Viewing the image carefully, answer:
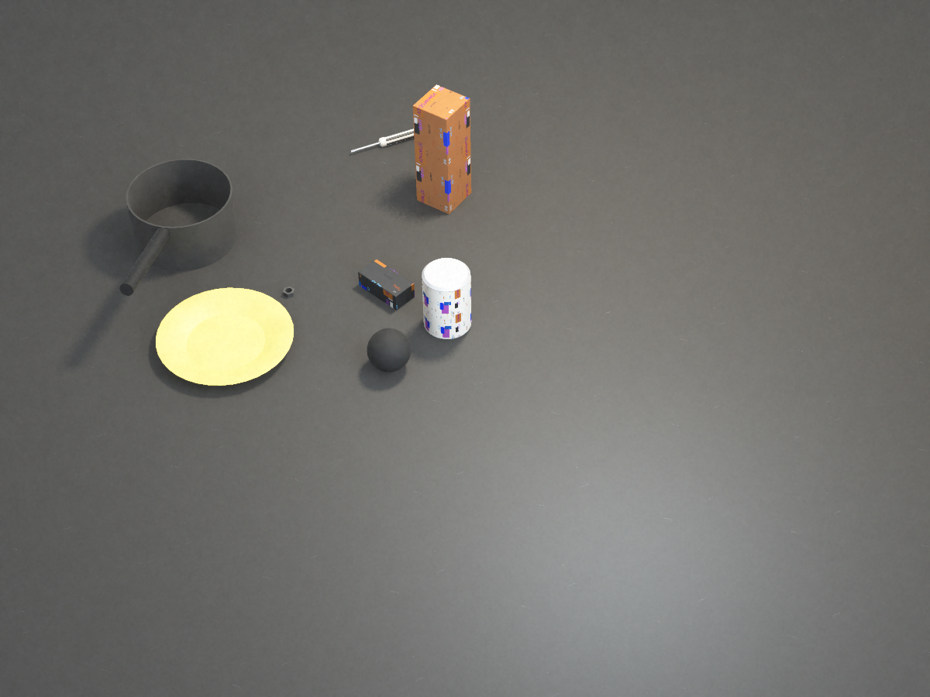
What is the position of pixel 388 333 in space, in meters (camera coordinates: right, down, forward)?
(-0.114, -0.023, 2.749)

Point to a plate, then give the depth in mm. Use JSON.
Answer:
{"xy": [224, 336], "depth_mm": 2838}

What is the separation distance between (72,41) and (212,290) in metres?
0.762

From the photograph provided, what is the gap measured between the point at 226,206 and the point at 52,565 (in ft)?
2.225

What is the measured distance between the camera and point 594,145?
10.354 ft

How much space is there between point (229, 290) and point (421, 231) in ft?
1.107

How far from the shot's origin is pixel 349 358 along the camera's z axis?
2807 millimetres

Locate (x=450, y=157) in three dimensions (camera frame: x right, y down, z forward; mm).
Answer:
(-23, -308, 2957)

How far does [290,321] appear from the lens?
111.76 inches

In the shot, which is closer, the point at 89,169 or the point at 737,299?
the point at 737,299

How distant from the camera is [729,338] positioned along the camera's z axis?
9.264 ft

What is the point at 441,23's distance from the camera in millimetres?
3411

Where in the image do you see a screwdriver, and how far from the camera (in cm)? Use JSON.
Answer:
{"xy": [391, 139], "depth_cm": 315.3}

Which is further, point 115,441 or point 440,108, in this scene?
point 440,108

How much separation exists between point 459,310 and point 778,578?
641mm

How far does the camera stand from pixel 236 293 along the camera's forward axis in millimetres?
2888

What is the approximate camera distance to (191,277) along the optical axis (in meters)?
2.938

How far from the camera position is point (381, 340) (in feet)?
8.998

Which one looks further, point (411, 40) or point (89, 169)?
point (411, 40)
